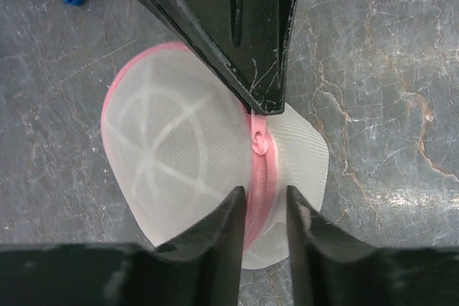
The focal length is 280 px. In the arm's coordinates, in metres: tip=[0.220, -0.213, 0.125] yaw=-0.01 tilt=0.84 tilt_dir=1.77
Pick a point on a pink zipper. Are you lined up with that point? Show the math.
Pink zipper: at (261, 195)
Spot straight below the gripper: (265, 192)
Gap right in the picture ≈ -0.001 m
Gap up in the picture ≈ -0.001 m
Picture right, in the arm's axes = (cos(yaw), sin(yaw)) = (cos(-0.01), sin(-0.01)) = (1.000, -0.010)
Picture up, in the arm's axes = (-sin(yaw), cos(yaw)) = (0.010, 1.000)
Move = gap right × picture right + gap up × picture up = -0.001 × (1.000, -0.010) + (-0.001) × (0.010, 1.000) = (-0.001, -0.001) m
New position = tip + move = (0.220, -0.213) + (-0.001, -0.001) = (0.219, -0.214) m
Distance to move = √((-0.001)² + (-0.001)²) = 0.001 m
Lined up (within 0.02 m)? 0.001 < 0.02, so yes
